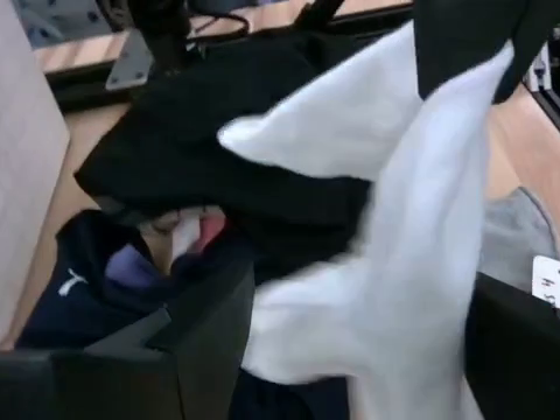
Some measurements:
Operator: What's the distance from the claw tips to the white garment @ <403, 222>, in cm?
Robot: 3.6
